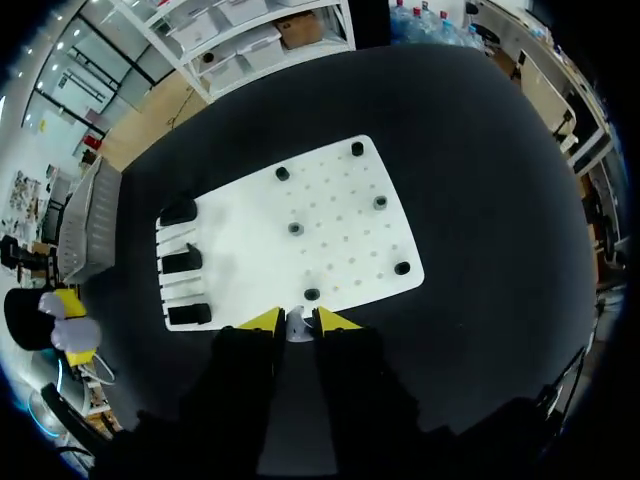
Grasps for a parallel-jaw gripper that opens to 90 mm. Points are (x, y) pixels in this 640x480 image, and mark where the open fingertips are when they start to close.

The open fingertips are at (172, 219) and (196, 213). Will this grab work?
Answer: No

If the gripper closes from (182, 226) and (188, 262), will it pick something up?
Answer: No

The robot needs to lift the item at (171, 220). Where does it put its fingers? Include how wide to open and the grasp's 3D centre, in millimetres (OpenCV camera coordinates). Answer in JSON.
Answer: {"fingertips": [[186, 190], [195, 238]], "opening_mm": 69, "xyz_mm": [-140, -25, 225]}

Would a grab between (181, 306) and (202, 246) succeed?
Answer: No

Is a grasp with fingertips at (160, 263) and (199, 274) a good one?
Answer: No

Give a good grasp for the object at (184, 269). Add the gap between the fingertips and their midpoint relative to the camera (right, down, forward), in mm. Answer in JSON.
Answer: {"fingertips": [[185, 247], [189, 279]], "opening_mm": 37, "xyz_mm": [-137, 34, 212]}

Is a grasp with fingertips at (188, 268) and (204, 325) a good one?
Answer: No

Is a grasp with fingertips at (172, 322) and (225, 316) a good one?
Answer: Yes

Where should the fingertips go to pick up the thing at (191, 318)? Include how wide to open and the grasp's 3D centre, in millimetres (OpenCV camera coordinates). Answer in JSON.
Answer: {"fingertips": [[191, 294], [198, 332]], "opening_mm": 43, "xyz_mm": [-124, 88, 197]}

